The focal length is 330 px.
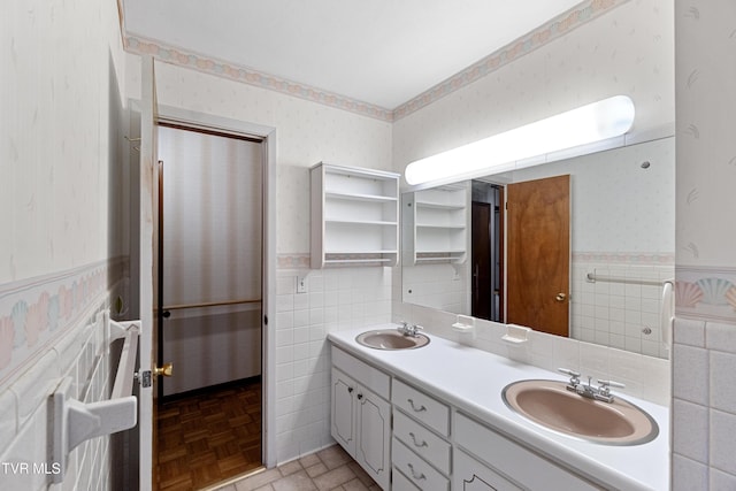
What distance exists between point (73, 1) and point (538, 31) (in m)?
1.83

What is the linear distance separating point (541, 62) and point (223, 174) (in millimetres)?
2569

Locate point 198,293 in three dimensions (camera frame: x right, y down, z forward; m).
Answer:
(-1.50, 0.43, 2.88)

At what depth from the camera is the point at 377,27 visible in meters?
1.61

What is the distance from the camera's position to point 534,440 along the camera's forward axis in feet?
3.40

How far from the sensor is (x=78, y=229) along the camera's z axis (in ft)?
2.17

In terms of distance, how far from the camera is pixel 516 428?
1.08m

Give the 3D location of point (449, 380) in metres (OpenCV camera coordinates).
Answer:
(0.36, 0.59, 1.44)

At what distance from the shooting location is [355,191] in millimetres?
2350

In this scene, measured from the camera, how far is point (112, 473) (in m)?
1.32

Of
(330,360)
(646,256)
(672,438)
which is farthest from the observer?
(330,360)

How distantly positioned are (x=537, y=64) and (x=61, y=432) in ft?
6.81

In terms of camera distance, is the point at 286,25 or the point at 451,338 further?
the point at 451,338

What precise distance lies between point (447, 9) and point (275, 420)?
8.03ft

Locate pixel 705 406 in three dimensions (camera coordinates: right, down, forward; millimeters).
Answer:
(741, 353, 718)

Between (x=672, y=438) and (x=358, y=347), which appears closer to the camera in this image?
(x=672, y=438)

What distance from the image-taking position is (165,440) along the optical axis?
2.30m

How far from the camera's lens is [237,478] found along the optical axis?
1950 millimetres

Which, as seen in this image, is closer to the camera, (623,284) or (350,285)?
(623,284)

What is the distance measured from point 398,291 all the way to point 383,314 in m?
0.21

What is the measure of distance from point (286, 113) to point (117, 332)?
1.59m

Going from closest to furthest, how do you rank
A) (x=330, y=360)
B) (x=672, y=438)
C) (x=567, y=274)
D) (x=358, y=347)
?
(x=672, y=438) < (x=567, y=274) < (x=358, y=347) < (x=330, y=360)

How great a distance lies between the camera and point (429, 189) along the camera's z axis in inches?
88.8
